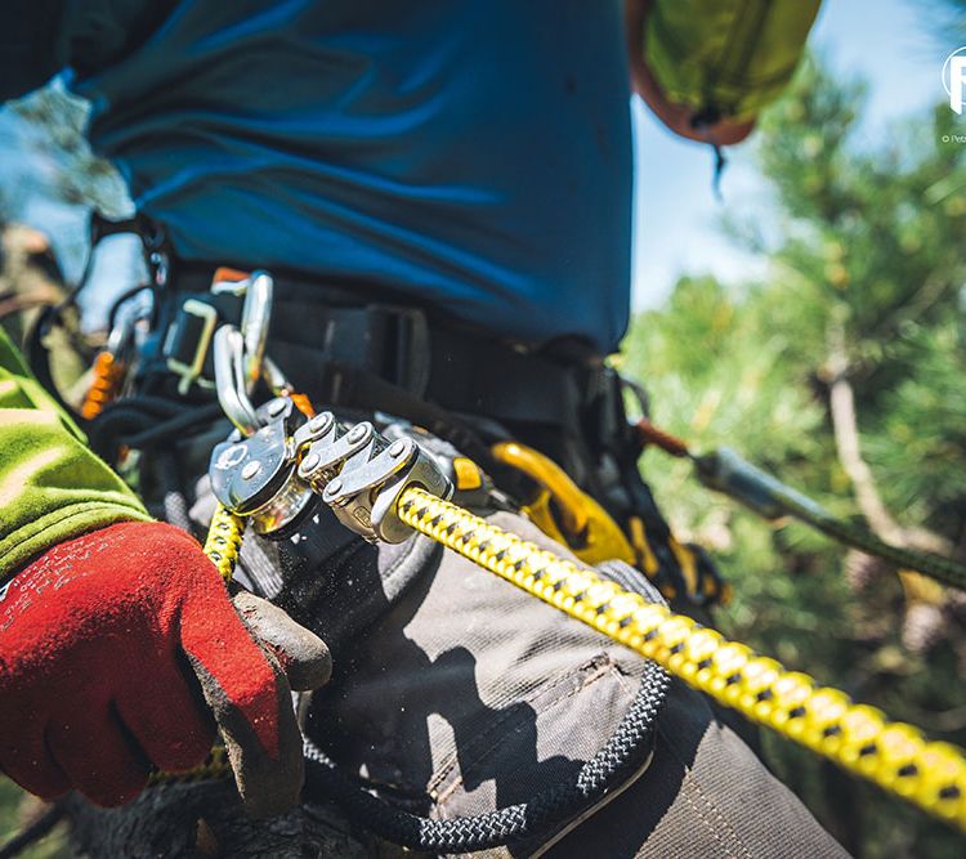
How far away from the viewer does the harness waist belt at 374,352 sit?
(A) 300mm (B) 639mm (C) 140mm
B
